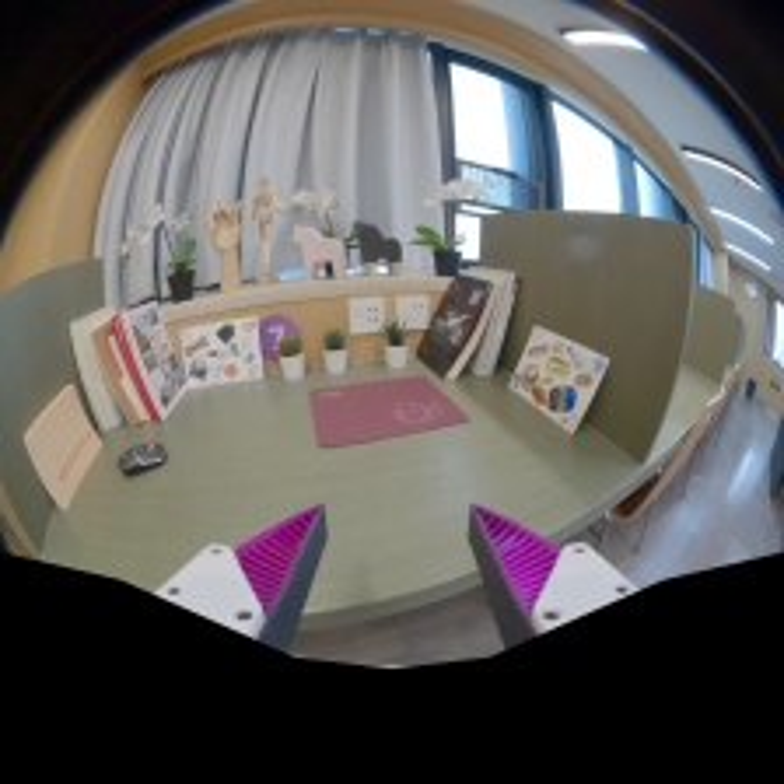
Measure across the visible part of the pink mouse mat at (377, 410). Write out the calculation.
Real span ≈ 25.8 cm
Opposite edges: (313, 420), (448, 400)
Span in pixels = √((448 - 313)² + (420 - 400)²) = 136 px
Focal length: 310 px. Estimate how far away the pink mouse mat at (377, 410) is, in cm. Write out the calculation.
Depth = focal length · real span / span in pixels = 310 · 25.8 / 136 = 58.8 cm
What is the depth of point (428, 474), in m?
0.408
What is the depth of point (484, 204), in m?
1.205
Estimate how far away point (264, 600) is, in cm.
7.3
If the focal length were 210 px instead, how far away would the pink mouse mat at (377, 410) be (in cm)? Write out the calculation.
Depth = focal length · real span / span in pixels = 210 · 25.8 / 136 = 39.8 cm
